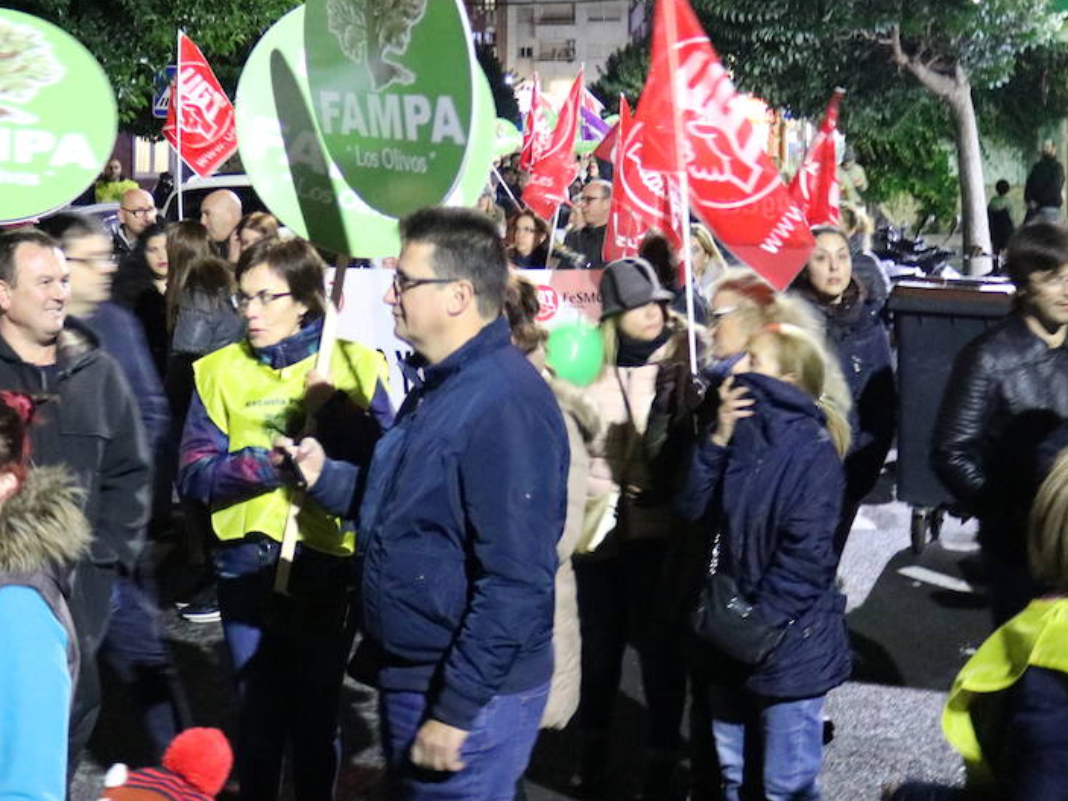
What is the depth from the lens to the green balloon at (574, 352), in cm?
548.0
